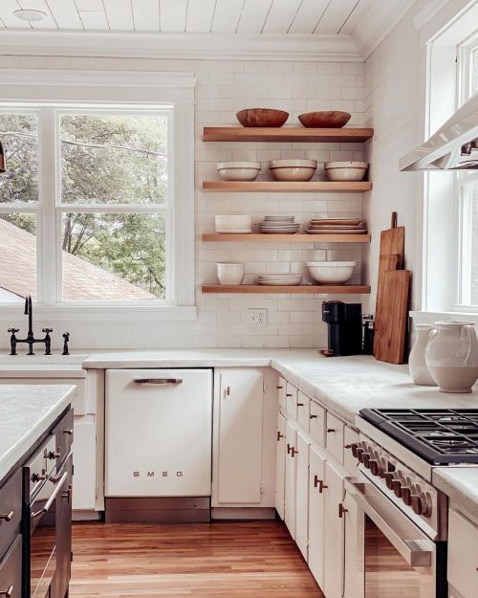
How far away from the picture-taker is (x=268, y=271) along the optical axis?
4.92 metres

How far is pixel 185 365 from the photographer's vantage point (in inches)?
169

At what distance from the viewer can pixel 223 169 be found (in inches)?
185

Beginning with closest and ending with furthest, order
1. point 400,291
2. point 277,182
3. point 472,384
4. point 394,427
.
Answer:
1. point 394,427
2. point 472,384
3. point 400,291
4. point 277,182

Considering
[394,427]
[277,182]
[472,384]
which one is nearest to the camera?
[394,427]

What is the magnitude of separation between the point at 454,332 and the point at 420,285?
3.26 ft

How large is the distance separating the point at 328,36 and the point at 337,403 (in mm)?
2869

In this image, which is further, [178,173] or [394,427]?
[178,173]

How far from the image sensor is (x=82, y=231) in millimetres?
4934

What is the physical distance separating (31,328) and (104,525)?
1274 mm

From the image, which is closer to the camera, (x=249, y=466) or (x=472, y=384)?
(x=472, y=384)

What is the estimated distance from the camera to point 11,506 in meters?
1.86

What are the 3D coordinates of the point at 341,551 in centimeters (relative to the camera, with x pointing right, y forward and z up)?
(37, 274, -91)

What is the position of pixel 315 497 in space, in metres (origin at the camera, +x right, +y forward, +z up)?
(0.33, 3.22, -0.84)

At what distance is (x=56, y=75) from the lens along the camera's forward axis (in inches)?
187

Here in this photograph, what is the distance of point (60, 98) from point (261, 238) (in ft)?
5.09

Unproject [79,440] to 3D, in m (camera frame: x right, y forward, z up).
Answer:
(-0.89, 4.23, -0.79)

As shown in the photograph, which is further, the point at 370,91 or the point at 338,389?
the point at 370,91

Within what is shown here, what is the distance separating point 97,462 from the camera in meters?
4.27

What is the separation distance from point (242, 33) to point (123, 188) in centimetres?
123

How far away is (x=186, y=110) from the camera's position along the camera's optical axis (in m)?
4.84

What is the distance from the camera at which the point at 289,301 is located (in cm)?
496

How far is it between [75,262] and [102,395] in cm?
105
